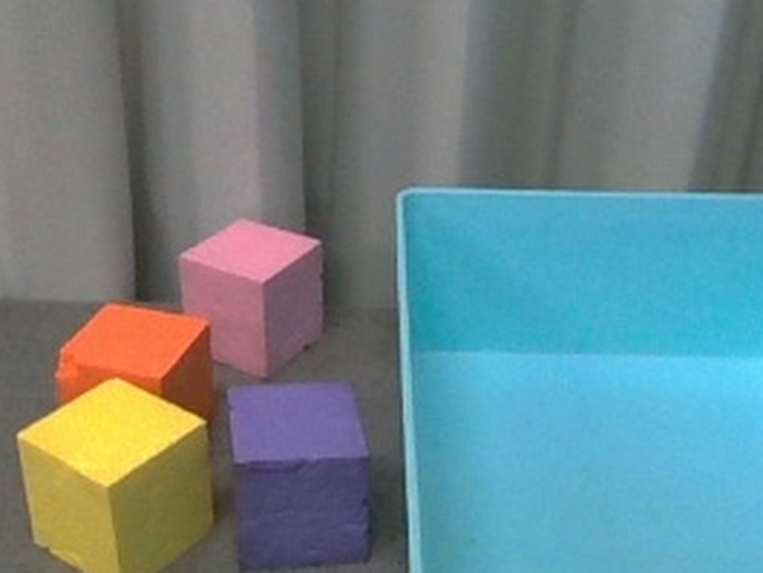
[request] Which is shorter in length in real life, the yellow foam cube at column 116, row 462 or the turquoise plastic bin at column 698, row 430?
(A) the yellow foam cube (B) the turquoise plastic bin
[reply] (A) the yellow foam cube
[request] Would moving the turquoise plastic bin at column 698, row 430 left or right bring it to the horizontal centre of the image?
(A) right (B) left
[reply] (B) left
[request] right or left: where does the yellow foam cube at column 116, row 462 have to go to get to the turquoise plastic bin at column 698, row 430?
(A) right (B) left
[reply] (A) right
